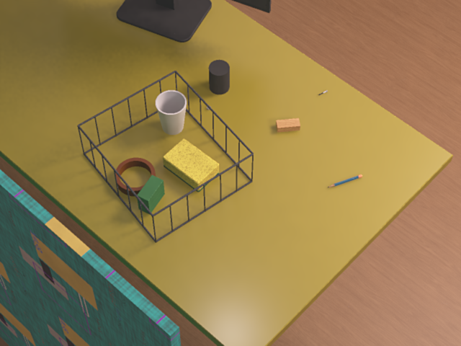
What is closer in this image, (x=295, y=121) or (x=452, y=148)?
(x=295, y=121)

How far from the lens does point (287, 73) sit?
7.948 feet

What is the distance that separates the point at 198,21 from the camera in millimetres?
2511

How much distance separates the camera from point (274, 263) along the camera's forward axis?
6.929 ft

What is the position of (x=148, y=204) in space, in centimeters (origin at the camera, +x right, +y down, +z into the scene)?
(-18.7, 7.1, 214.7)

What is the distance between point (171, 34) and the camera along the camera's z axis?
248.5 cm

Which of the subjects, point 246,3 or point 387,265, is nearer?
point 246,3

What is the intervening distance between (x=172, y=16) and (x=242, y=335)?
3.060 ft

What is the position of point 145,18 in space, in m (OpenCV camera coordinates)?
(-0.225, -0.410, 2.516)

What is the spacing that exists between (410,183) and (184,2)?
2.615ft

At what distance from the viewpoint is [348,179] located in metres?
2.23

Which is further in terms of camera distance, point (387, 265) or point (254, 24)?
point (387, 265)

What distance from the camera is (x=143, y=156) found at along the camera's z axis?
89.61 inches

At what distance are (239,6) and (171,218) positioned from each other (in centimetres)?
157.1

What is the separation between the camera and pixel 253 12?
3.48 metres

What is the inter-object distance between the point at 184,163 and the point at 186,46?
40.2cm

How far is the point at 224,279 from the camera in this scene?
2.09m
